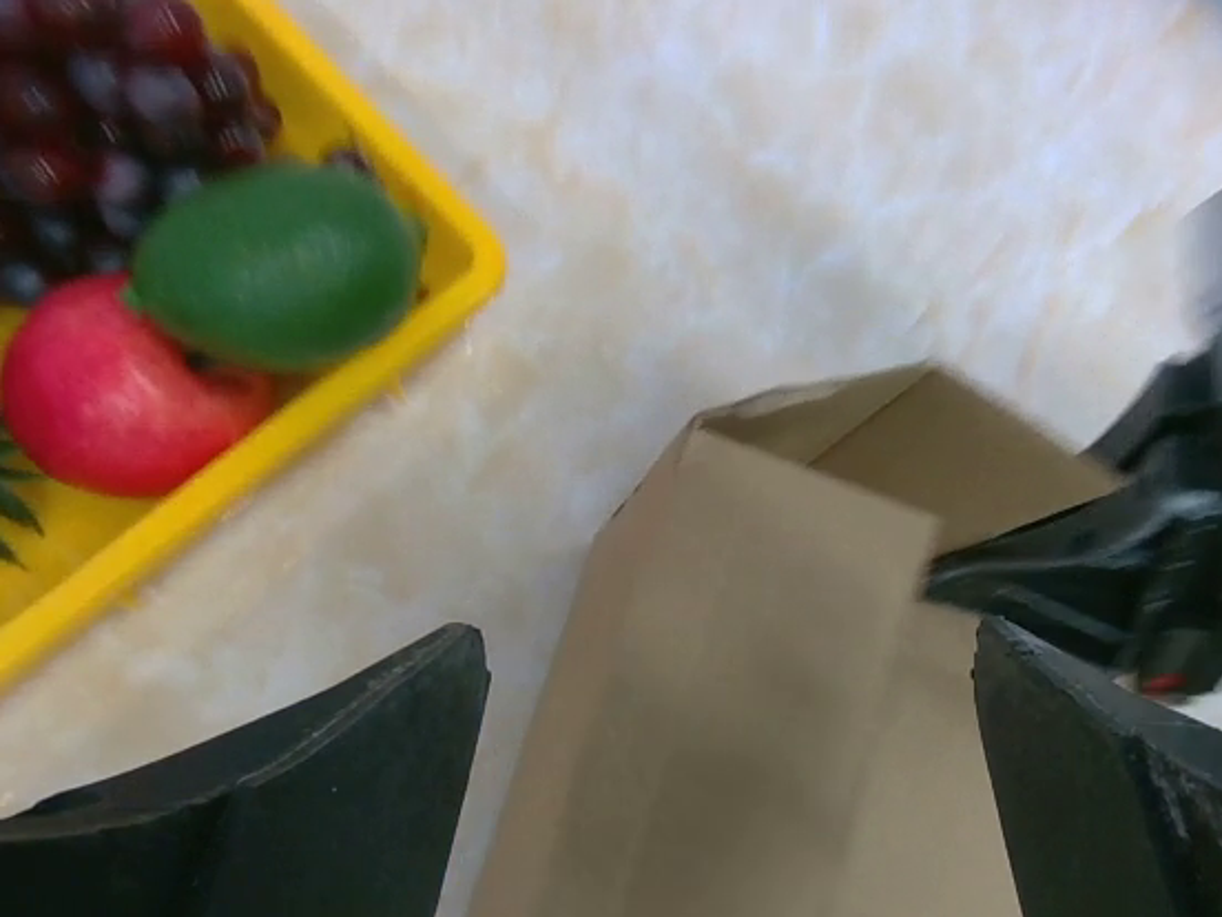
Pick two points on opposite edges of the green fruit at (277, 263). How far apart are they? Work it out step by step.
True span ≈ 6.4 cm
Opposite edges: (257, 365), (298, 161)
Apparent span = √((298 − 257)² + (365 − 161)²) = 208 px
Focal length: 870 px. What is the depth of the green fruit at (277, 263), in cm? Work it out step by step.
Distance from the camera = focal length × true span / apparent span = 870 × 6.4 / 208 = 26.8 cm
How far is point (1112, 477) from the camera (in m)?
0.25
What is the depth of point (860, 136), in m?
0.44
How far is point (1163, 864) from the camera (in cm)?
8.3
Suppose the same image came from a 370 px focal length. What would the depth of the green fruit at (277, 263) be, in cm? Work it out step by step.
Distance from the camera = focal length × true span / apparent span = 370 × 6.4 / 208 = 11.4 cm
